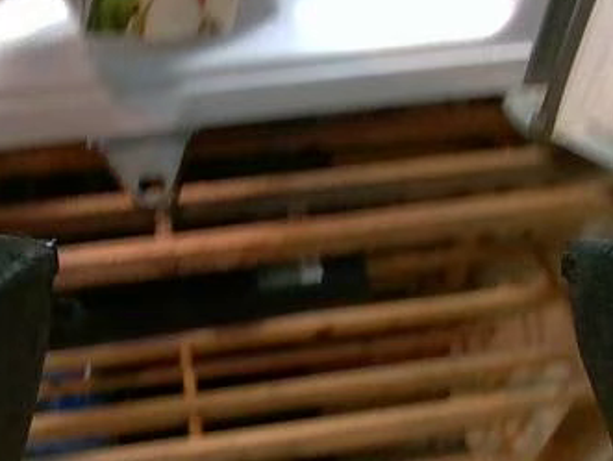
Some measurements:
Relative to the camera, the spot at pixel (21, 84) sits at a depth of 30.9 cm.
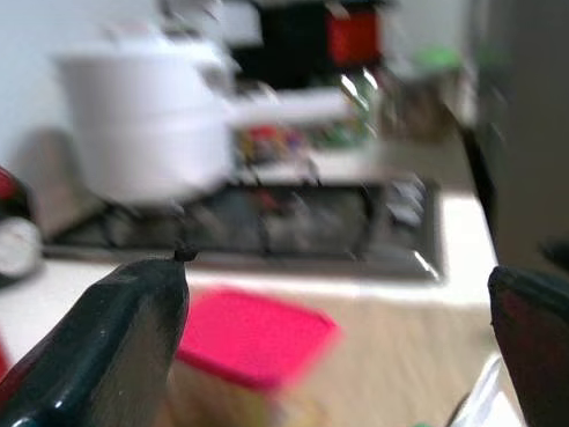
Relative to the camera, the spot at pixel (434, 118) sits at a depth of 89.7 cm.
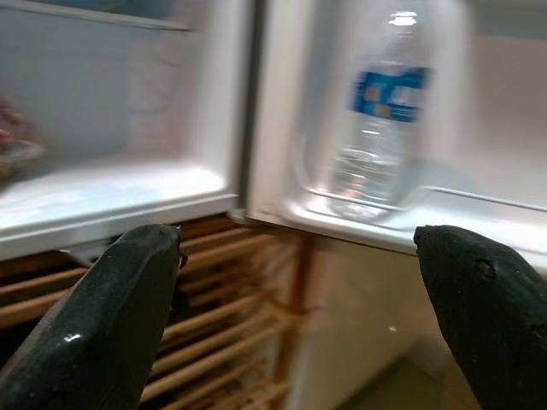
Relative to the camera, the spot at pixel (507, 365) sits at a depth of 6.4 cm.
